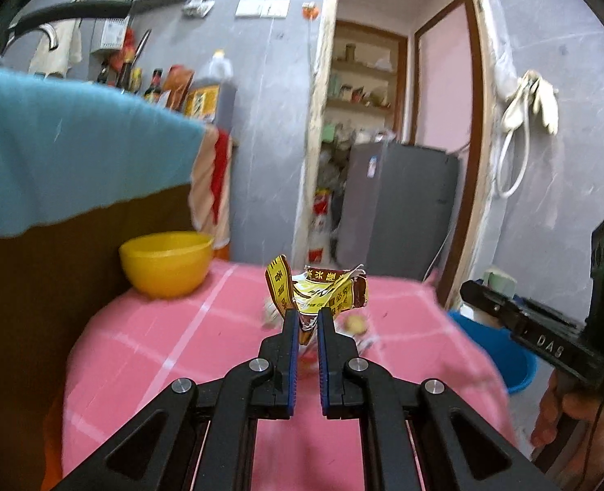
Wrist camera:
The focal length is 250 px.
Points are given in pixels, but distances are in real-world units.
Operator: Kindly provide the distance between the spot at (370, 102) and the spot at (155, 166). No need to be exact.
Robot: Straight line: 201 centimeters.
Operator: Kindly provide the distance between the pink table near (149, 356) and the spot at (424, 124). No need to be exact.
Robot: Straight line: 197 centimeters.
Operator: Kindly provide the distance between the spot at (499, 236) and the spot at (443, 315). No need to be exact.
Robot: Straight line: 82 centimeters.
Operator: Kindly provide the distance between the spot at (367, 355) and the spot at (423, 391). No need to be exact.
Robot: Straight line: 20 centimeters.
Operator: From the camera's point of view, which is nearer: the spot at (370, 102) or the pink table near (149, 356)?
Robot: The pink table near (149, 356) is nearer.
